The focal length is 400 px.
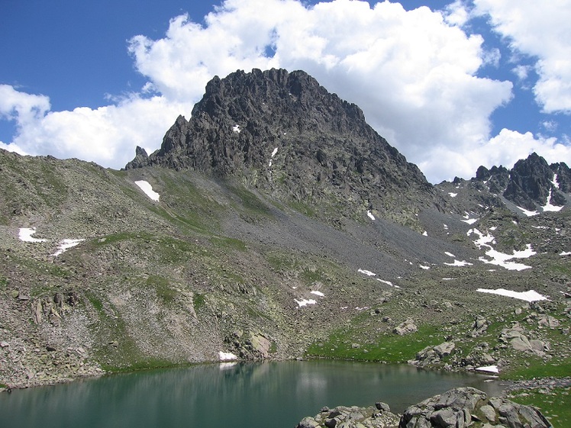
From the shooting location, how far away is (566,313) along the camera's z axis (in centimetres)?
7812

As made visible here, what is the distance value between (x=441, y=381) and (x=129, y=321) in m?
54.2

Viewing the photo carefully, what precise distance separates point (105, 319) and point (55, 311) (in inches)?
322

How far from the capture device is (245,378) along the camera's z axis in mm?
65000

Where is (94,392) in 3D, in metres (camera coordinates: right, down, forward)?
(-25.31, 23.64, 53.00)

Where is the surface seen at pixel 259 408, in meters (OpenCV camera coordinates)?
(-3.08, 23.44, 48.22)

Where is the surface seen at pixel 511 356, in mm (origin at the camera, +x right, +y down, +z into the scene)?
(37640, 23820, 66812)

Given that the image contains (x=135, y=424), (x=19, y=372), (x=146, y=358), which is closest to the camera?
(x=135, y=424)

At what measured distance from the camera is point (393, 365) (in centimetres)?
7794

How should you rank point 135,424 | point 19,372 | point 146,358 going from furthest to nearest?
point 146,358 > point 19,372 > point 135,424

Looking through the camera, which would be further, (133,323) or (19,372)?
(133,323)

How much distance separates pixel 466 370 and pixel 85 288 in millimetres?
70433

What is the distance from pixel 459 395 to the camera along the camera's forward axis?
35562 mm

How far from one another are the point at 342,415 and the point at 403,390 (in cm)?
2068

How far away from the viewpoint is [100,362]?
64.4 meters

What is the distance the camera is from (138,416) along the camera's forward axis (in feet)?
148

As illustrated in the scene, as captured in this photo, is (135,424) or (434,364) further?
(434,364)

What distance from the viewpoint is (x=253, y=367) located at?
244 ft

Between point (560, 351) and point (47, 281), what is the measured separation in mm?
89354

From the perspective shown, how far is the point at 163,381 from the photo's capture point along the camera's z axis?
6041 centimetres

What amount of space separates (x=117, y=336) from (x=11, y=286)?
64.0 feet

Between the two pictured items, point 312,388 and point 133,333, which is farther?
point 133,333

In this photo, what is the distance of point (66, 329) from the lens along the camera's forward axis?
6600 cm
